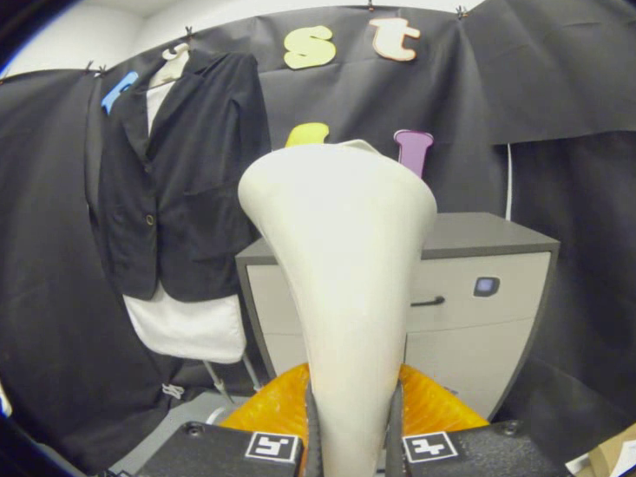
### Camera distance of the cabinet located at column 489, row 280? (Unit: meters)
0.384 m.

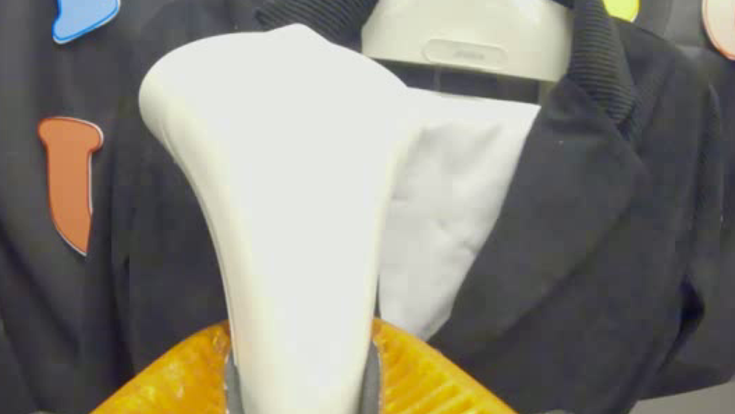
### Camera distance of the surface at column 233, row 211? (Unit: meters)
0.117 m.

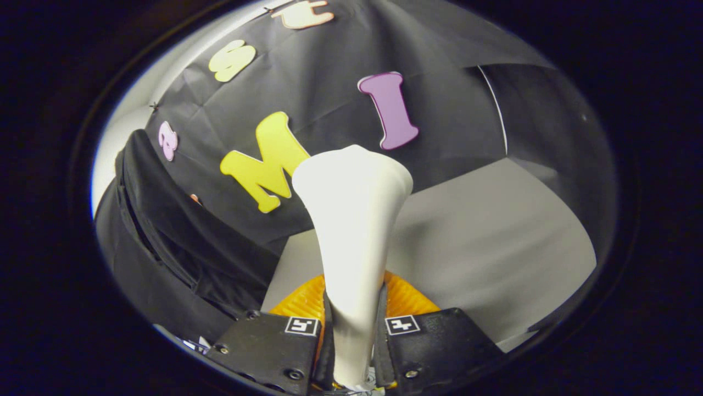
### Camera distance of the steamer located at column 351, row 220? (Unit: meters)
0.120 m.

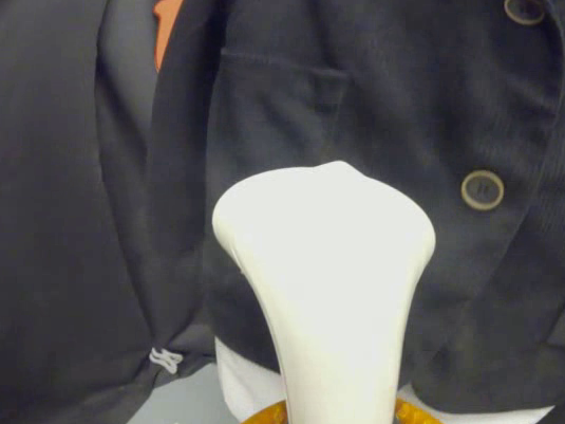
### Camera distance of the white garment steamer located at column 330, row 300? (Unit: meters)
0.115 m.

